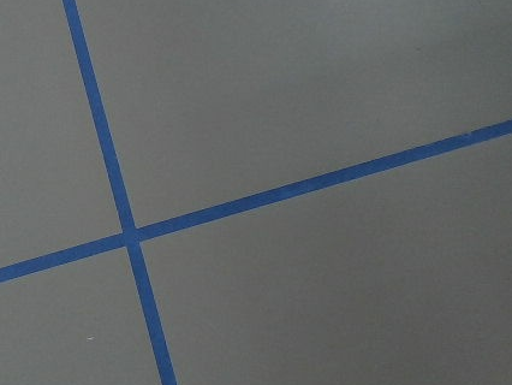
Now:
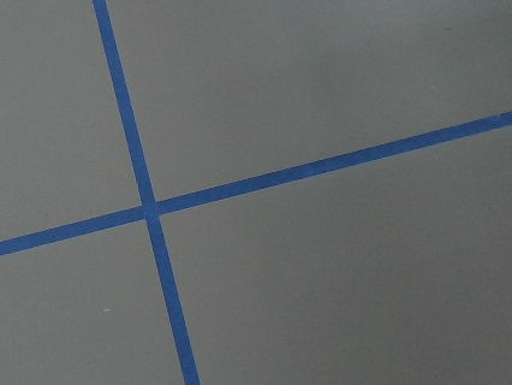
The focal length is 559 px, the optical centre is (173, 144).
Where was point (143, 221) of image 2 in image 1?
[124, 249]
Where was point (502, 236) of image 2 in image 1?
[479, 252]
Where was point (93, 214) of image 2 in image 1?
[74, 243]
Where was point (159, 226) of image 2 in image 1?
[140, 253]
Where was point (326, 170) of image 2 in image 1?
[303, 191]
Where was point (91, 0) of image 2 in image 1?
[69, 30]
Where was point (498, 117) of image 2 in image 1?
[470, 134]
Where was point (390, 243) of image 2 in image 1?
[368, 263]
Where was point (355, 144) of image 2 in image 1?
[331, 166]
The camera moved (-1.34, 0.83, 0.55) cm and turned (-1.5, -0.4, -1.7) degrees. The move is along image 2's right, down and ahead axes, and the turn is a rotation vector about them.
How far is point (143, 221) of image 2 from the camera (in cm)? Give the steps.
Match in image 1: (124, 249)
Lens distortion: small
With the camera's turn undone = (124, 249) rotated by (1.5, 0.4, 1.7) degrees = (125, 232)
Disparity in x = 125 - 143 = -18 px
Pixels from centre = 125 - 173 = -48 px
Depth = (focal length * move right - pixels from centre * move ahead) / disparity = (559 * (-1.34) - (-48) * 0.55) / (-18) = (-749.06 - (-26.4)) / (-18) = -722.66 / (-18) = 40.1 cm
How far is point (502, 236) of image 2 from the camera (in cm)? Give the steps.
Match in image 1: (479, 252)
Lens distortion: small
With the camera's turn undone = (479, 252) rotated by (1.5, 0.4, 1.7) degrees = (479, 246)
Disparity in x = 479 - 502 = -23 px
Pixels from centre = 479 - 173 = 306 px
Depth = (focal length * move right - pixels from centre * move ahead) / disparity = (559 * (-1.34) - 306 * 0.55) / (-23) = (-749.06 - 168.3) / (-23) = -917.36 / (-23) = 39.9 cm
